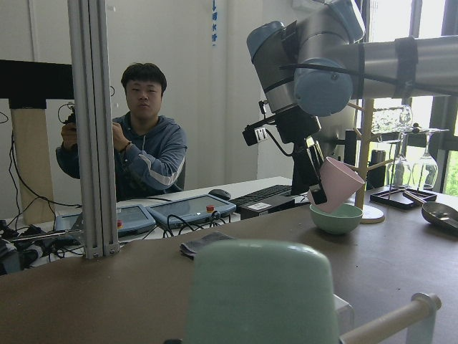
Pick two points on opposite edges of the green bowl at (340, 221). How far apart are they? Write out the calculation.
True size ≈ 11.6 cm
Edge pixels: (312, 219), (361, 218)
Size in the image = sqrt((361 - 312)^2 + (219 - 218)^2) = 49 px
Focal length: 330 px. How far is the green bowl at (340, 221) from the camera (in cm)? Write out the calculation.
Distance from the camera = focal length * true size / size in the image = 330 * 11.6 / 49 = 78.1 cm
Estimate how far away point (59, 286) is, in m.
0.587
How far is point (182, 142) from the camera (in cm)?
153.3
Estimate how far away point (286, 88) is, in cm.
58.1
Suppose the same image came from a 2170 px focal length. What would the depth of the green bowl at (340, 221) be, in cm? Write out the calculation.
Distance from the camera = focal length * true size / size in the image = 2170 * 11.6 / 49 = 513.7 cm
